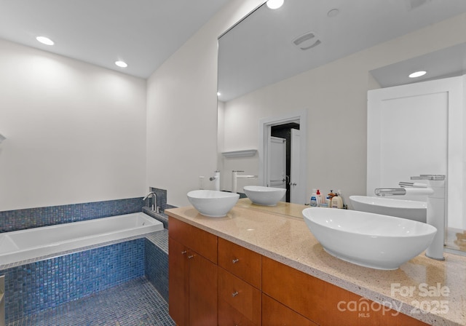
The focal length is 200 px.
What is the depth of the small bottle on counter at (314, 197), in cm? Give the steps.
Edges: (314, 189), (314, 206)
Real span ~ 11.3 cm
Apparent span = 206 - 189 = 17 px
Depth = focal length * real span / apparent span = 200 * 11.3 / 17 = 132.9 cm
